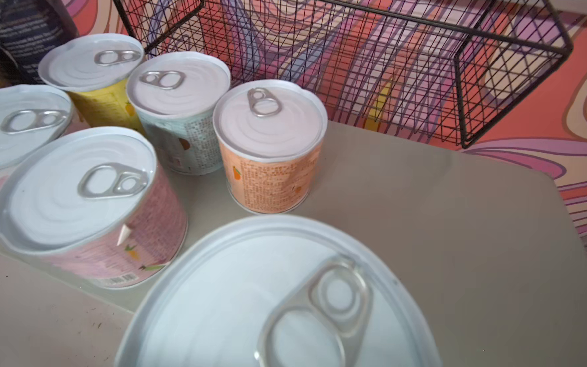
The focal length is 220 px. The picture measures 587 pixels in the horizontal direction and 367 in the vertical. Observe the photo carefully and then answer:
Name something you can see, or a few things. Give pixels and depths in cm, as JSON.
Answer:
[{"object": "white-lidded tin", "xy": [276, 313], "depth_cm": 8.0}, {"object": "peach-label tin", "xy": [269, 147], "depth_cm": 13.5}]

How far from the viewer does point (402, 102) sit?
0.410m

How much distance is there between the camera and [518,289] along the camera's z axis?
168 millimetres

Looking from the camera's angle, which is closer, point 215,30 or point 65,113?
point 65,113

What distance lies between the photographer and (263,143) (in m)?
0.136

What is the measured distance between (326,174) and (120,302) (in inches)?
6.90

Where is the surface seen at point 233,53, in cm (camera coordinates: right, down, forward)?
(-11.9, -23.5, 42.2)

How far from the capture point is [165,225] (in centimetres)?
12.9

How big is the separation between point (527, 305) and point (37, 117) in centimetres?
33.8

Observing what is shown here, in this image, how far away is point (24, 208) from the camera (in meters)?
0.096

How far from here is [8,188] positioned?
0.326 feet

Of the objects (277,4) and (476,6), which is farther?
(277,4)

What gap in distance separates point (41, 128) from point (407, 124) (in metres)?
0.485

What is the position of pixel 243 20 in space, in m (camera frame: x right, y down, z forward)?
(-0.088, -0.261, 0.375)

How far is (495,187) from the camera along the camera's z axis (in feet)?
0.708

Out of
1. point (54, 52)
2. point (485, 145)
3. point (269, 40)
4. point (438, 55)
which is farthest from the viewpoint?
point (485, 145)

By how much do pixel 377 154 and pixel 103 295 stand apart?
24.0 centimetres

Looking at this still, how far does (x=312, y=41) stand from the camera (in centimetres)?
37.4
